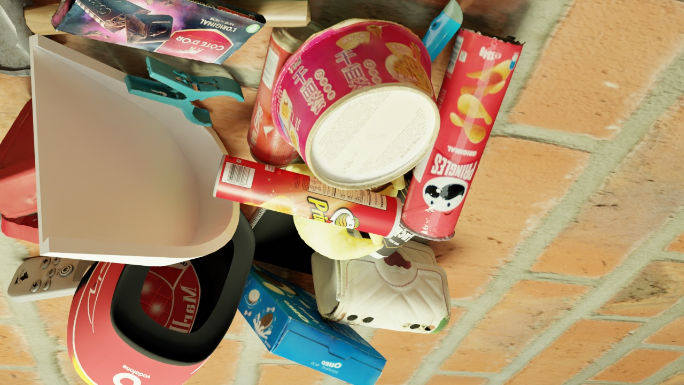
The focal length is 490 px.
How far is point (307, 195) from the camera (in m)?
0.552
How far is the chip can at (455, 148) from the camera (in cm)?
55.2
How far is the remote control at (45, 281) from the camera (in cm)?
75.6
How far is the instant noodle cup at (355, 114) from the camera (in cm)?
49.8
